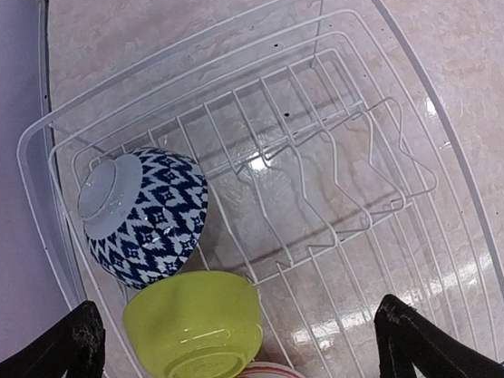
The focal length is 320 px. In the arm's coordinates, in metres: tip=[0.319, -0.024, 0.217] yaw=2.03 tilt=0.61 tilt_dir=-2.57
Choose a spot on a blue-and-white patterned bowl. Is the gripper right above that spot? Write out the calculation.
Blue-and-white patterned bowl: at (143, 198)
Where the gripper would land: (254, 246)
Gap right in the image ~ -0.067 m
Gap up in the image ~ 0.043 m
Image right, in the arm's axes = (cos(yaw), sin(yaw)) = (cos(2.03), sin(2.03)) = (-0.443, 0.896)
Image up, in the arm's axes = (-sin(yaw), cos(yaw)) = (-0.896, -0.443)
Move = gap right * image right + gap up * image up = -0.067 * (-0.443, 0.896) + 0.043 * (-0.896, -0.443) = (-0.009, -0.079) m
Target = tip + move = (0.319, -0.024) + (-0.009, -0.079) = (0.310, -0.103) m
Distance to move = sqrt((-0.009)**2 + (-0.079)**2) = 0.080 m
Lined up (within 0.02 m)? 0.080 >= 0.02, so no
